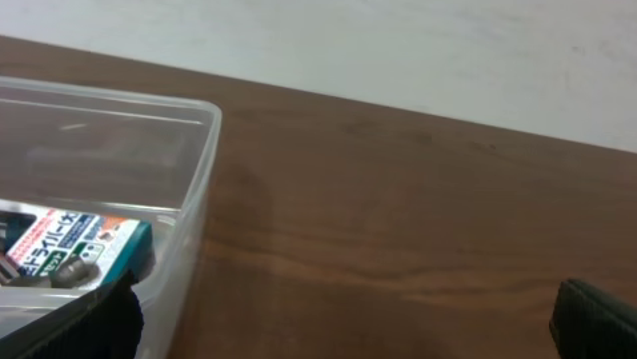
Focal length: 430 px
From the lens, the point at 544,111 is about 57.9 centimetres away.
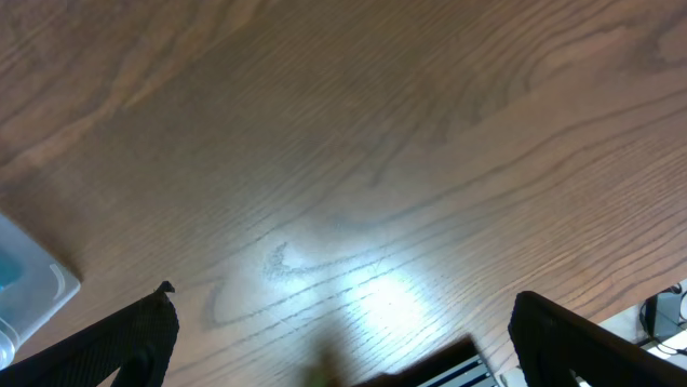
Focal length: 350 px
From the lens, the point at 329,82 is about 30.8 centimetres away.
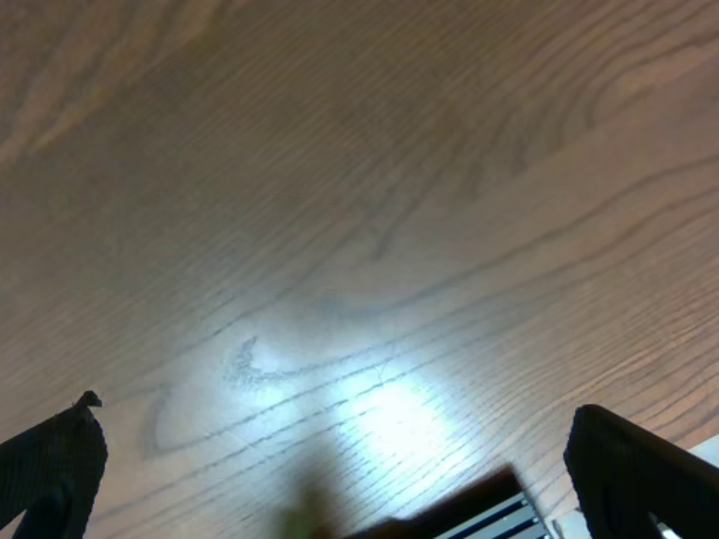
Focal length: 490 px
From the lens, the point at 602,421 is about 8.7 centimetres away.
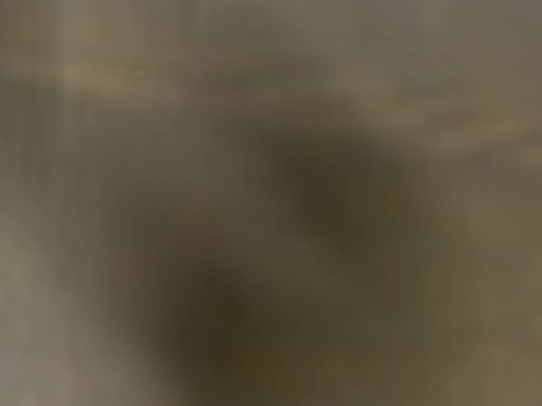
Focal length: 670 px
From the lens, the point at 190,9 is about 40.1 centimetres away.
